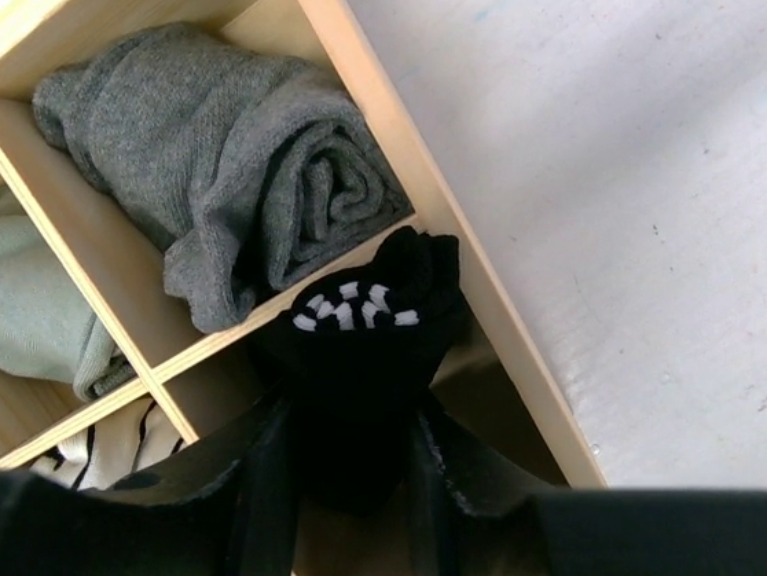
Q: Estimate the distance from the fingertips to the wooden box near (496, 311). In inches, please.
A: 2 in
Q: Is the gripper pointing at the pale green sock near (2, 311) tightly enough, meaning within 2 in?
(A) No
(B) Yes
A: A
Q: Fingertips: closer than 2 in to the grey sock roll near (235, 168)?
(A) No
(B) Yes
A: A
Q: In a straight line, how far is the black sock near (359, 345) from the fingertips?
(A) 1 in
(B) 2 in
A: B
